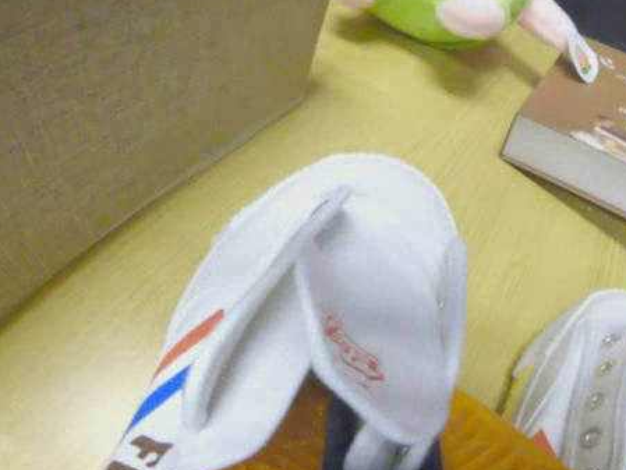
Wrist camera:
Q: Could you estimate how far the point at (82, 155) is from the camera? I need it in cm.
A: 14.4
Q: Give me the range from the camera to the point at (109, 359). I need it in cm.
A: 17.3
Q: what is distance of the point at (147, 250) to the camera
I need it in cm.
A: 20.3
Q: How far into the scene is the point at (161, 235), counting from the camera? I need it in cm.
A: 20.9
